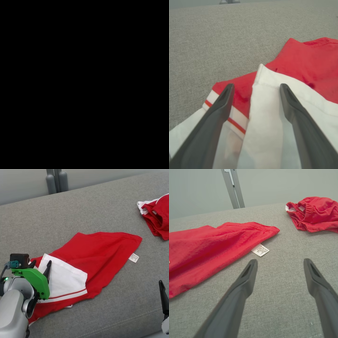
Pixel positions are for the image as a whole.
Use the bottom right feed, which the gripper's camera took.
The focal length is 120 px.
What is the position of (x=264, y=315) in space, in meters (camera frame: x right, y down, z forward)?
(0.015, 0.089, 0.166)

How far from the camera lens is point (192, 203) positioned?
2.519 ft

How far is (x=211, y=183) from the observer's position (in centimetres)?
69.7

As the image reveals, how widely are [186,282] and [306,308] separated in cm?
19.7

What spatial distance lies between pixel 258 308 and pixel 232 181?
73.3 centimetres

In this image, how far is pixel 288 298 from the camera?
172 millimetres

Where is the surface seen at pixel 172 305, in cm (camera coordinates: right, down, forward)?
(-12.7, 8.3, 20.6)

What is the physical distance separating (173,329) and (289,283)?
0.603ft

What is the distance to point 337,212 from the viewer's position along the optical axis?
0.250 m

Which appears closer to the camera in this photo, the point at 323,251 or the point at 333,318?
the point at 333,318

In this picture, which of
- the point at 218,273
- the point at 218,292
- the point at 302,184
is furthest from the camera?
the point at 302,184

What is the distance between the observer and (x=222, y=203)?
768 millimetres

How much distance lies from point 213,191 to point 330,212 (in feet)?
2.246

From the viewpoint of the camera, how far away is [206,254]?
247mm

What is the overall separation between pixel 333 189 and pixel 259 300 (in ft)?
2.920

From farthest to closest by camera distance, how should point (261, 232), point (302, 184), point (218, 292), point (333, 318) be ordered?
point (302, 184) → point (261, 232) → point (218, 292) → point (333, 318)

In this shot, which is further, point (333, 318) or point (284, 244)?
point (284, 244)

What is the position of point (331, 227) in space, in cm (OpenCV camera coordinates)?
(18.2, -6.1, 24.2)

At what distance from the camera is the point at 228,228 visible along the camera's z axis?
28.8 centimetres

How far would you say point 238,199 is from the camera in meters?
0.763

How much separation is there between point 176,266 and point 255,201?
664mm

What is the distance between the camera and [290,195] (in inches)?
28.76

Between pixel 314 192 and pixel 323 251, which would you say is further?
pixel 314 192
